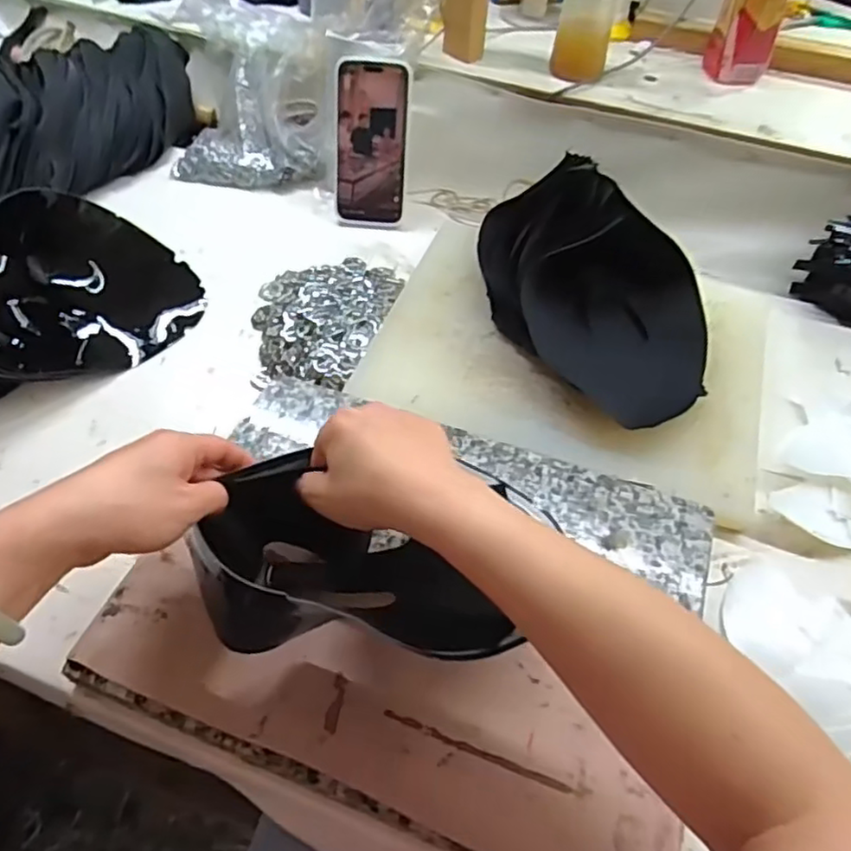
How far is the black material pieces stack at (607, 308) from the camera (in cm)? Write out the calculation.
Opposite edges: (495, 205), (694, 404)
True size across the view ≈ 25.4 cm
Size in pixels = √((694 − 495)² + (404 − 205)²) = 281 px
Focal length ≈ 660 px
Depth = focal length × true size ÷ size in pixels = 660 × 25.4 ÷ 281 = 59.7 cm
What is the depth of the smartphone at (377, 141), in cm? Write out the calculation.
Opposite edges: (374, 59), (365, 223)
True size across the view ≈ 18.0 cm
Size in pixels = √((374 − 365)² + (223 − 59)²) = 164 px
Depth = focal length × true size ÷ size in pixels = 660 × 18.0 ÷ 164 = 72.4 cm
